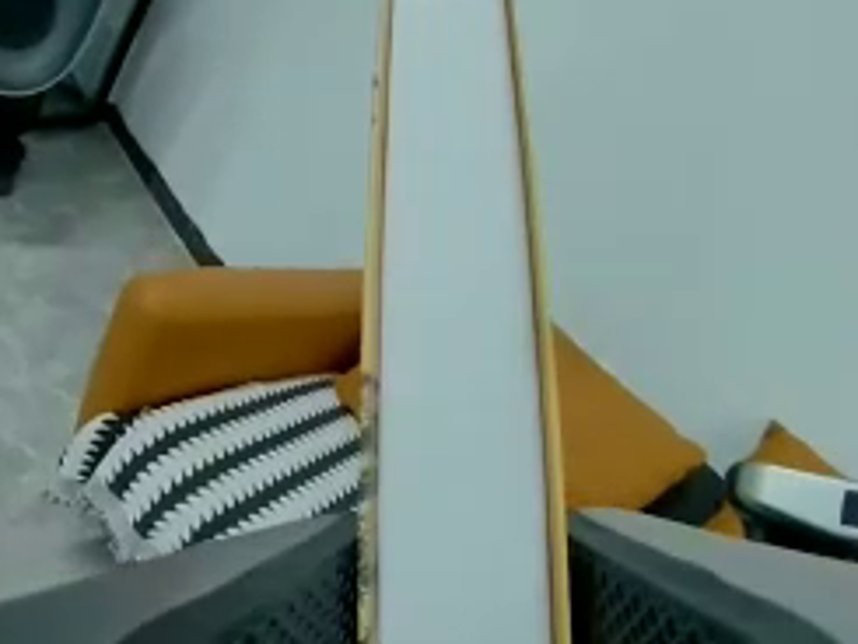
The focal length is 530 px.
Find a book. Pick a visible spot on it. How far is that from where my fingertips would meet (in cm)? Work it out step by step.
Where the fingertips would meet: pixel (489, 507), depth ≈ 11.0 cm
Book: pixel (460, 519), depth ≈ 7.9 cm
Forward = object depth - fingertip depth = 7.9 - 11.0 = -3.1 cm
Right of the fingertips ≈ -0.7 cm
Down from the fingertips ≈ -1.3 cm
Total distance = √(forward² + right² + down²) = √((-3.1)² + (-0.7)² + (-1.3)²) = 3.4 cm
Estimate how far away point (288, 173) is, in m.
1.394
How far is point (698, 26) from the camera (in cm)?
94.5
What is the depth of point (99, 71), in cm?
170.9
